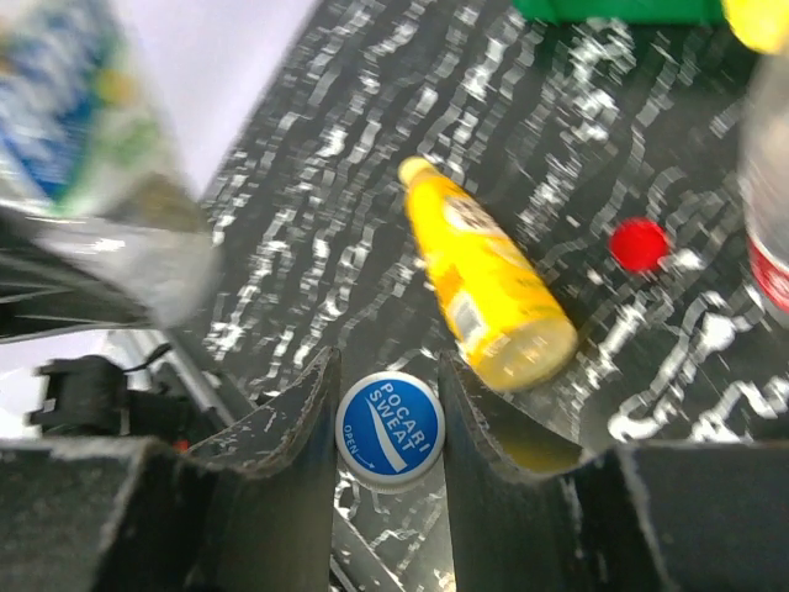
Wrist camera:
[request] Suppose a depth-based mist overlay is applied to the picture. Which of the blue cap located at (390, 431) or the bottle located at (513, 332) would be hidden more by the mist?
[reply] the bottle
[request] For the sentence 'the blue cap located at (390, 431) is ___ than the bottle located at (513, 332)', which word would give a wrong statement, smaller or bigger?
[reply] bigger
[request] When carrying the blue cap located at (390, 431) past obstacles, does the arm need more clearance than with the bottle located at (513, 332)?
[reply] no
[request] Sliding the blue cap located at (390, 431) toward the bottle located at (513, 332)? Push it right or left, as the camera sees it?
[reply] right
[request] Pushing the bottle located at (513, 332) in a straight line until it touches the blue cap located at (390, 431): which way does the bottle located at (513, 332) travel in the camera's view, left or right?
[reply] left
